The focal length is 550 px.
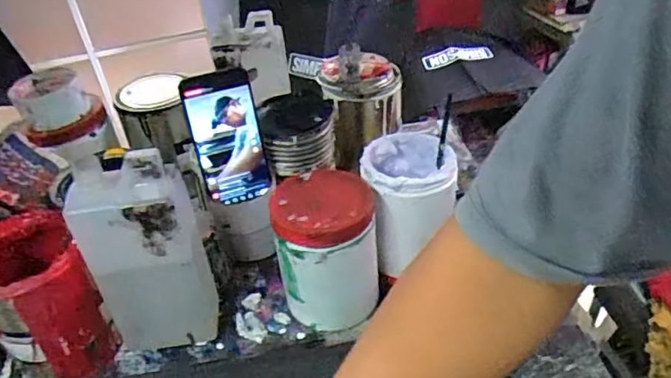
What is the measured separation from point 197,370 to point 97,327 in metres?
0.108

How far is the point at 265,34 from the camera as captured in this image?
731 millimetres

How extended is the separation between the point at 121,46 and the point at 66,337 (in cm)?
184.1

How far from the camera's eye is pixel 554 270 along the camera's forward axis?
304 mm

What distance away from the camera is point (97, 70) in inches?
80.11

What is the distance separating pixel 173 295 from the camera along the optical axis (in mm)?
538

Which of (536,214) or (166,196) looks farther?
(166,196)

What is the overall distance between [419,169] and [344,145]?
20.2 centimetres

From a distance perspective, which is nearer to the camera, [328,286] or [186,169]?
[328,286]

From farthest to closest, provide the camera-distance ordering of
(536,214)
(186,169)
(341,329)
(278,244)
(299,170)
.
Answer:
(186,169)
(299,170)
(341,329)
(278,244)
(536,214)

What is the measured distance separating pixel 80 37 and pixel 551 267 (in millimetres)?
2014

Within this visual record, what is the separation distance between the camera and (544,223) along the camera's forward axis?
11.44 inches

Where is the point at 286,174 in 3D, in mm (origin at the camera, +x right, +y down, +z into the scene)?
(-61, -18, 676)

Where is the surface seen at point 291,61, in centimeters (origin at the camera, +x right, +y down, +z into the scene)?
(-15.5, -44.8, 192.8)

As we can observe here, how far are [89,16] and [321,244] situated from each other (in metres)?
1.803

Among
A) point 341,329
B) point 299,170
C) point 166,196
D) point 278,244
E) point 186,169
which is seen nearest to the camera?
point 166,196

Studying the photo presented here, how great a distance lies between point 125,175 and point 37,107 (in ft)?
0.838

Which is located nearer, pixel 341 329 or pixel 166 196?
pixel 166 196

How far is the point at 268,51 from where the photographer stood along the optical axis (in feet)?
2.419

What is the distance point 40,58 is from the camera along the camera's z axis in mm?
1912

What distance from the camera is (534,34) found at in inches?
82.06

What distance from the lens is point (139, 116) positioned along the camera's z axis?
696 mm

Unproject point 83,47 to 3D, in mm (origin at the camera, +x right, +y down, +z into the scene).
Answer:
(-911, -512, 1982)
